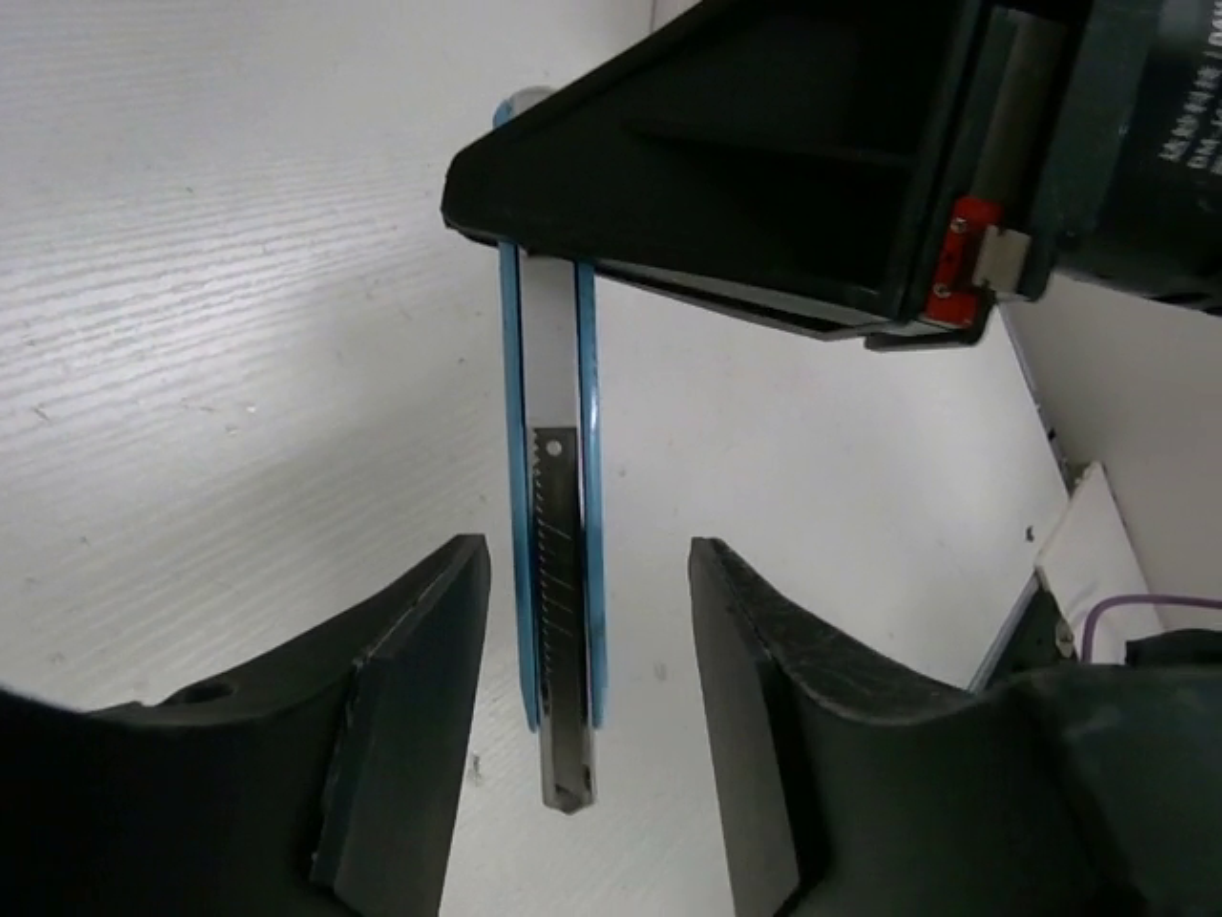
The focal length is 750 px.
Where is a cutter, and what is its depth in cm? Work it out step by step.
Location: (554, 574)
Edge pixels: (515, 529), (601, 525)
Size in pixels = sqrt((601 - 515)**2 + (529 - 525)**2) = 86 px
Physical size ~ 1.7 cm
Distance = focal length * physical size / size in pixels = 750 * 1.7 / 86 = 14.8 cm
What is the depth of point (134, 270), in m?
0.209
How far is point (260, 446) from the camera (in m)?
0.224
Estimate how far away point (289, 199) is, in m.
0.242
